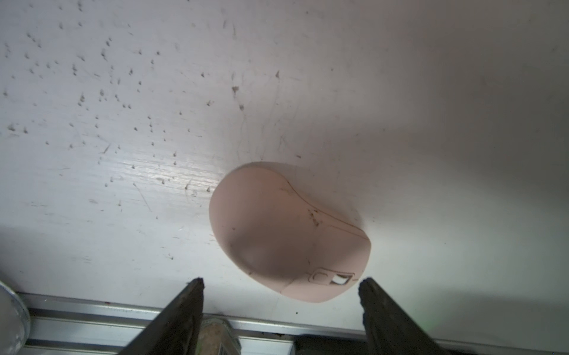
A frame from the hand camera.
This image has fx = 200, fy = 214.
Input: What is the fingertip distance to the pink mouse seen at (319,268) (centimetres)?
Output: 3.0 cm.
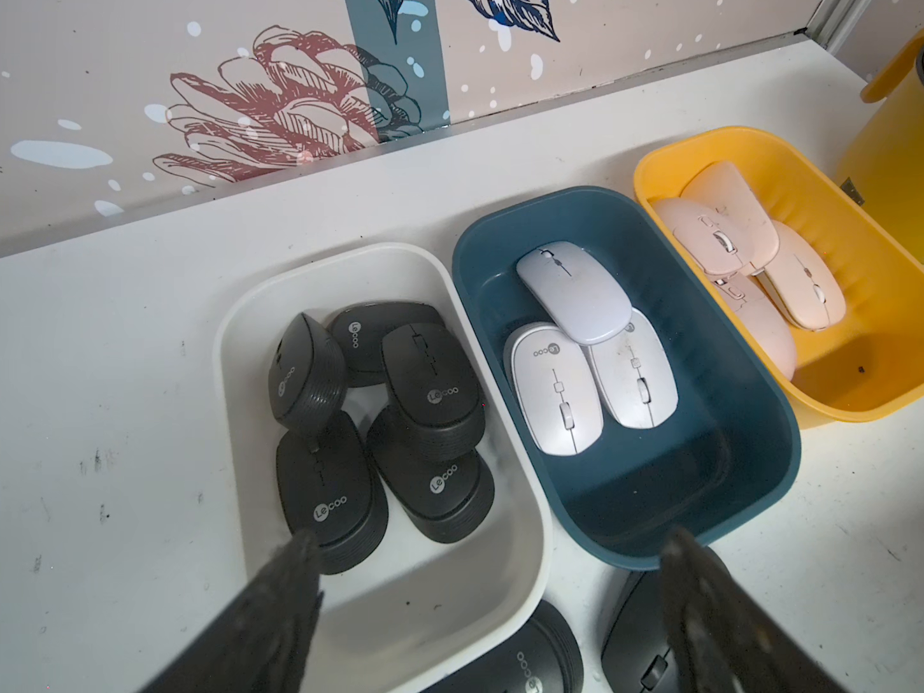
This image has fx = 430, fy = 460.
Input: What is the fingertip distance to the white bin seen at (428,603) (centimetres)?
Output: 21.4 cm.
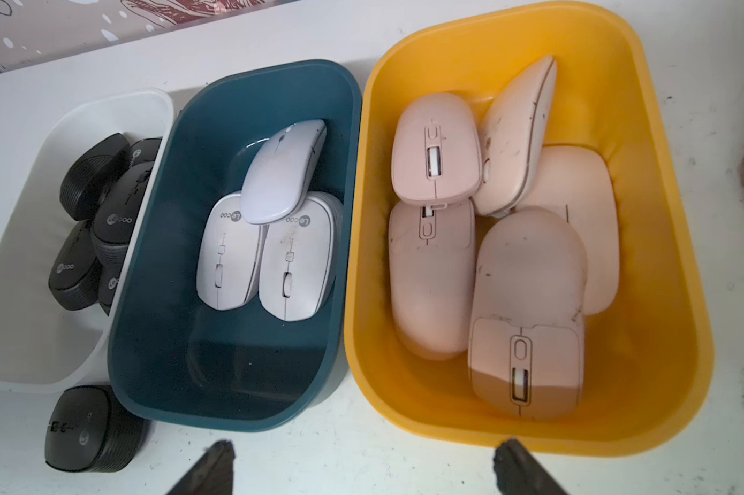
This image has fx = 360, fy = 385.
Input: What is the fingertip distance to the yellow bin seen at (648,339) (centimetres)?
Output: 17.2 cm.
